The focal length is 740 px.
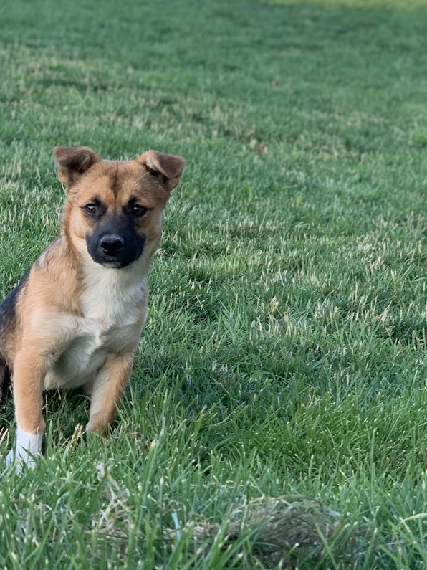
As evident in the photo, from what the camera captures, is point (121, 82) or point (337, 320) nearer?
point (337, 320)

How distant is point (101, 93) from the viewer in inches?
484

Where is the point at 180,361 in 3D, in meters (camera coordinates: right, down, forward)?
(-0.20, 0.44, 4.36)

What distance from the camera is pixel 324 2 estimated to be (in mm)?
31508

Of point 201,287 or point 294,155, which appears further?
point 294,155

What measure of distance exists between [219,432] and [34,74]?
1059cm

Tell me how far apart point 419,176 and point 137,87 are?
5899 millimetres

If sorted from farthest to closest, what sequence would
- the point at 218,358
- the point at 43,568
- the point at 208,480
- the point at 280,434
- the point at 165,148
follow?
the point at 165,148 → the point at 218,358 → the point at 280,434 → the point at 208,480 → the point at 43,568

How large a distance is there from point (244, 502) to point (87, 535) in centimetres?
49

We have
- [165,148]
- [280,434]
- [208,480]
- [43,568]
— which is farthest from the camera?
[165,148]

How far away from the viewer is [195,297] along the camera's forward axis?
5266 mm

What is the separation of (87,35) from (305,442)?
18.4 meters

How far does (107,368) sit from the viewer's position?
12.7 feet

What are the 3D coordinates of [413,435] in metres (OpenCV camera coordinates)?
(0.94, 0.70, 3.59)

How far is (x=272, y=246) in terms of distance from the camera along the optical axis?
6.40 m

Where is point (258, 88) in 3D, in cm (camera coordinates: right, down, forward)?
(100, -431, 1601)

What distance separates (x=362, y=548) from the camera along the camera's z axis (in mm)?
2330

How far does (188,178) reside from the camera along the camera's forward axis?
816 centimetres

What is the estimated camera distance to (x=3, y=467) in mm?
2967

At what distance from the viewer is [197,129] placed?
10873 millimetres

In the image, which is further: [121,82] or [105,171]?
[121,82]

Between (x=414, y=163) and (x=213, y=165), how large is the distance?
12.3ft

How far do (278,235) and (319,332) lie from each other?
218 cm
